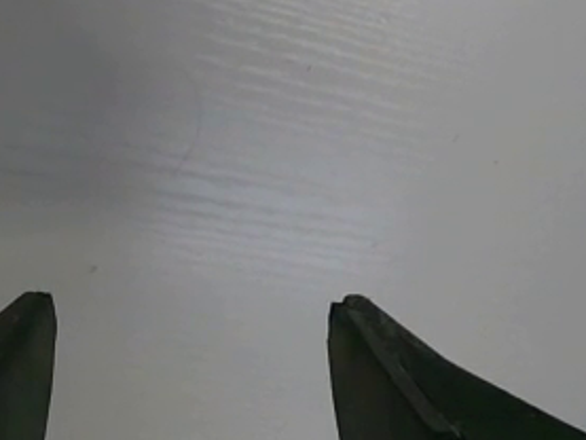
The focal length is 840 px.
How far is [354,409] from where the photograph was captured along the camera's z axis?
5.08 inches

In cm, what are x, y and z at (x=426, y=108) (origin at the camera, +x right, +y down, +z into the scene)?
(3.8, -3.3, 24.8)

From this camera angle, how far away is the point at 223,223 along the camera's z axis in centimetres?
25.4

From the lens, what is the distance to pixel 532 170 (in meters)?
0.265

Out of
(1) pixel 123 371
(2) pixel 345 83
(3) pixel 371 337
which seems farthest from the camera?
(1) pixel 123 371

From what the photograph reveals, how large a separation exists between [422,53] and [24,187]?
121 millimetres

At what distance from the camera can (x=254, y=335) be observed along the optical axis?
27.6 cm

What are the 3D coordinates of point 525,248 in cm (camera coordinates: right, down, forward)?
(7.5, 0.9, 27.9)

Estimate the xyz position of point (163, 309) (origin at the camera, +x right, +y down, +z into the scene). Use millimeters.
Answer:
(-42, 29, 265)

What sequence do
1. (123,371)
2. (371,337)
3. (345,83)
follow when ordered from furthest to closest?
(123,371), (345,83), (371,337)

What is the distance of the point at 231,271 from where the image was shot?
0.263 metres

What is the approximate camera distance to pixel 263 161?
246mm

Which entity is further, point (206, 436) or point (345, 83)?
point (206, 436)

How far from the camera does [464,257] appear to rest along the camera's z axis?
10.88 inches

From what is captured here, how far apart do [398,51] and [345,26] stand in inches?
0.69

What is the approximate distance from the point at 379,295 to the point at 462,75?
0.251 ft

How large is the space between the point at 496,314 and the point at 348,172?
0.257ft

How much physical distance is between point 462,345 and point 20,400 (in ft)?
0.666

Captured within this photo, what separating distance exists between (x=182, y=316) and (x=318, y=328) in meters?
0.045

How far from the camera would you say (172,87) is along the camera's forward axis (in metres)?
0.230

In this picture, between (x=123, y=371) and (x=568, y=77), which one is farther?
(x=123, y=371)

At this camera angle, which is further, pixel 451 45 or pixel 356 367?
pixel 451 45

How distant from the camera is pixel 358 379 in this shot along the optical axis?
124 mm
